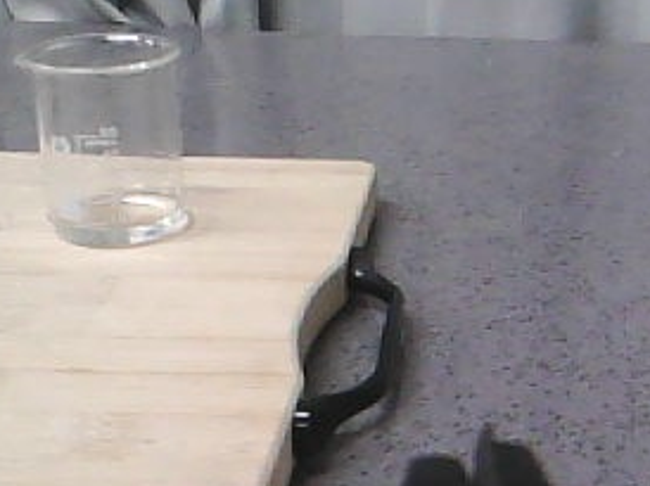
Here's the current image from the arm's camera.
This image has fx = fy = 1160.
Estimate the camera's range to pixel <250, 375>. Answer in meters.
0.308m
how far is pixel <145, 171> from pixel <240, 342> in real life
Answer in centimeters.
9.5cm
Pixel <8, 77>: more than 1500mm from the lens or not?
nope
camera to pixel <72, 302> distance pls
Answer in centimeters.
35.5cm
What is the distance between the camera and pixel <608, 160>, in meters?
0.515m
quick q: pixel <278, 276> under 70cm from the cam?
yep
